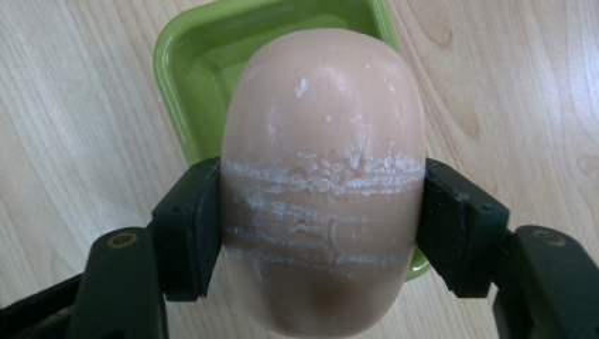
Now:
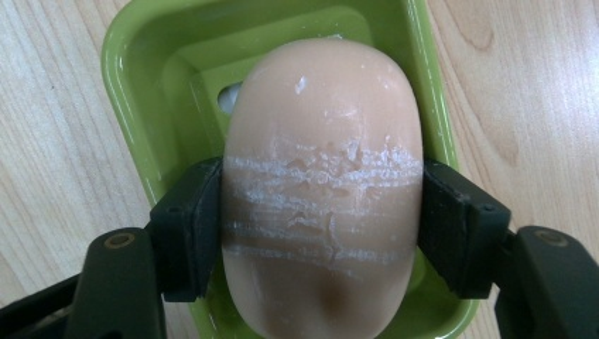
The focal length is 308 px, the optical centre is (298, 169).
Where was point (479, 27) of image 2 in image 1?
[440, 28]
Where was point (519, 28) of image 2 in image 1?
[473, 28]
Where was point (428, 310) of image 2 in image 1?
hidden
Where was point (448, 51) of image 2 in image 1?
[416, 48]
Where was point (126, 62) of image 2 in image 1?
[169, 61]
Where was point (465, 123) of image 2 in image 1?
[434, 106]
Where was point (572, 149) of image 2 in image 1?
[525, 125]
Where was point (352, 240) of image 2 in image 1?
moved
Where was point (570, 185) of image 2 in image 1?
[525, 155]
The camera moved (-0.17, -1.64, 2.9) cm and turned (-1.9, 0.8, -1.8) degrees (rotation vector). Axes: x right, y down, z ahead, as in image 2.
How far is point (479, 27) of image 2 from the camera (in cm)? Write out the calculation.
Match in image 1: (440, 28)
Lens distortion: small
With the camera's turn undone = (440, 28) rotated by (1.9, -0.8, 1.8) degrees = (442, 21)
Parallax in x = 442 - 479 = -37 px
Pixels from centre = 442 - 298 = 144 px
Depth = (focal length * move right - pixels from centre * move ahead) / parallax = (308 * (-0.17) - 144 * 2.9) / (-37) = (-52.36 - 417.6) / (-37) = -469.96 / (-37) = 12.7 cm
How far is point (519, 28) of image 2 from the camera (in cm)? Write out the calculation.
Match in image 1: (473, 28)
Lens distortion: small
With the camera's turn undone = (473, 28) rotated by (1.9, -0.8, 1.8) degrees = (475, 22)
Parallax in x = 475 - 519 = -44 px
Pixels from centre = 475 - 298 = 177 px
Depth = (focal length * move right - pixels from centre * move ahead) / parallax = (308 * (-0.17) - 177 * 2.9) / (-44) = (-52.36 - 513.3) / (-44) = -565.66 / (-44) = 12.9 cm
